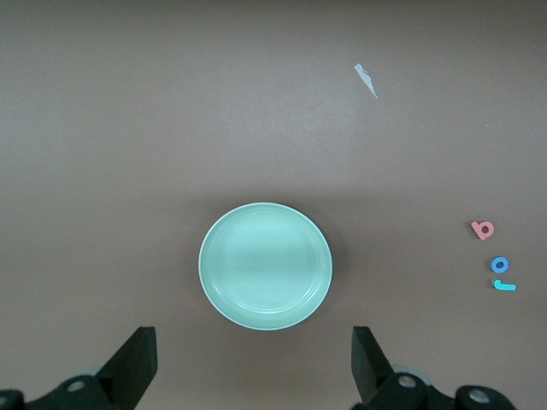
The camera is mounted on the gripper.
The real-world distance between the surface at (448, 209) and the surface at (330, 63) is approximately 27.4 centimetres.
The camera depth at the surface at (431, 387) is 10.4 centimetres.
The image puts the surface at (330, 63) at a depth of 46.3 centimetres.
Seen from the camera, the surface at (324, 252) lies at a depth of 48.8 centimetres.
The camera is separated from the surface at (448, 209) by 48.9 centimetres.
The distance from the camera to the surface at (2, 295) is 55.4 centimetres.
Between the surface at (324, 252) and the surface at (386, 199), the distance is 12.2 centimetres.
